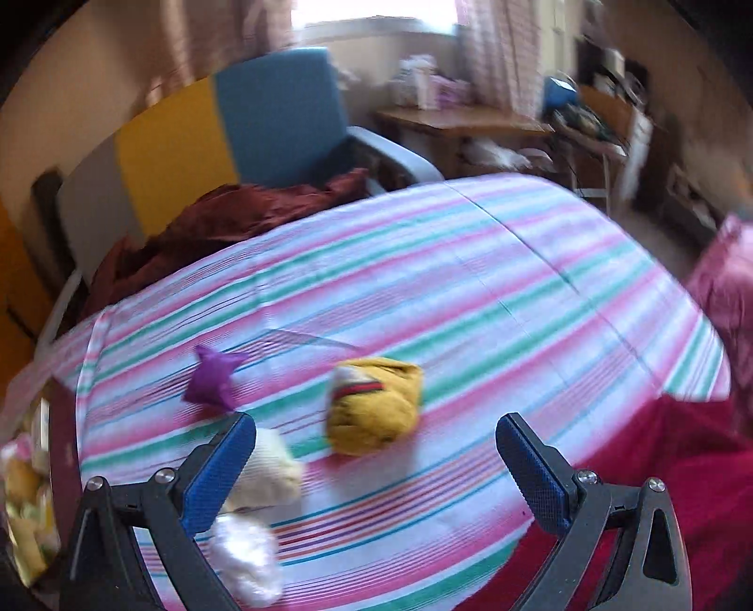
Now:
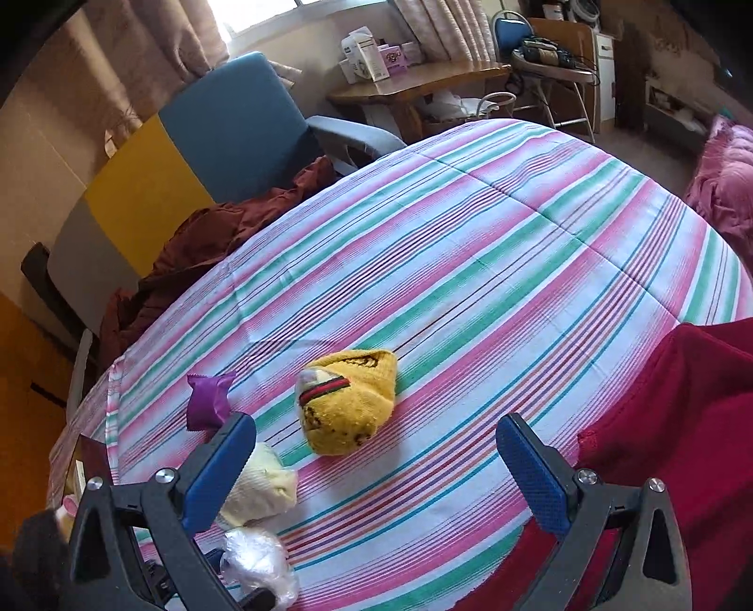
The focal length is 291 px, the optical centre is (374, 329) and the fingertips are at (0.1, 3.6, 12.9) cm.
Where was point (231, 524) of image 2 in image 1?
[225, 509]
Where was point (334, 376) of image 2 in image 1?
[371, 378]
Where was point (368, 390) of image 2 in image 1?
[401, 398]
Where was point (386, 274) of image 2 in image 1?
[418, 297]
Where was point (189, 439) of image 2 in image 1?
[180, 410]
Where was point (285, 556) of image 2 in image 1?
[276, 550]
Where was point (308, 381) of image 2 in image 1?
[346, 378]
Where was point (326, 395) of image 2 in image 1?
[364, 395]
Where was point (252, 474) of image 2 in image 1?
[264, 460]
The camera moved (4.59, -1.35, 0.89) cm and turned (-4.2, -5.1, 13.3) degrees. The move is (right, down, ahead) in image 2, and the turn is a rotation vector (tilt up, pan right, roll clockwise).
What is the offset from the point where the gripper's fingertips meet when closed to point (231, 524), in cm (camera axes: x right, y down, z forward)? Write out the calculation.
Match in image 1: (225, 509)
Lens distortion: too large to triangulate
Depth ≈ 15.7 cm
Right of the camera ≈ -10.5 cm
Down from the camera ≈ 14.3 cm
Offset = (right, down, depth) - fingertips = (-10.5, 14.3, 15.7) - (0.1, 3.6, 12.9) = (-10.6, 10.7, 2.8) cm
Between the fingers? no
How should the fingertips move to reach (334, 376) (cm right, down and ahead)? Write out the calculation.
Match in image 1: (371, 378)
Lens distortion: small
With the camera's turn undone = (371, 378) rotated by (4.2, 5.1, -13.3) degrees = (405, 353)
Disparity in x = 405 - 334 = 71 px
Pixels from centre = 405 - 374 = 31 px
Depth = (focal length * move right - pixels from centre * move ahead) / disparity = (291 * 4.59 - 31 * 0.89) / 71 = (1335.69 - 27.59) / 71 = 1308.1 / 71 = 18.4 cm
Right of the camera = (x - centre x) * depth / focal length = (334 - 374) * 18.4 / 291 = -2.5 cm
Down from the camera = (y - centre y) * depth / focal length = (376 - 329) * 18.4 / 291 = 3.0 cm
Offset = (right, down, depth) - fingertips = (-2.5, 3.0, 18.4) - (0.1, 3.6, 12.9) = (-2.6, -0.6, 5.5) cm
Between the fingers? no
